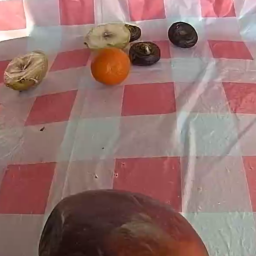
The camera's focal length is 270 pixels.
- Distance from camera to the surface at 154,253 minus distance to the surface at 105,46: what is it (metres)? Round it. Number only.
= -0.29
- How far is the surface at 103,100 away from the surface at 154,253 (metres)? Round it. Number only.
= 0.26
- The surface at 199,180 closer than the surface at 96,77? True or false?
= True
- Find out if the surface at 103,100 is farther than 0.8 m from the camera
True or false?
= False
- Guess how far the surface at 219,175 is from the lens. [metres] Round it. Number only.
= 0.22
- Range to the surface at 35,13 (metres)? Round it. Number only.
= 0.40
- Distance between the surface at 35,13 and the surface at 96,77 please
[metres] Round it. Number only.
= 0.19
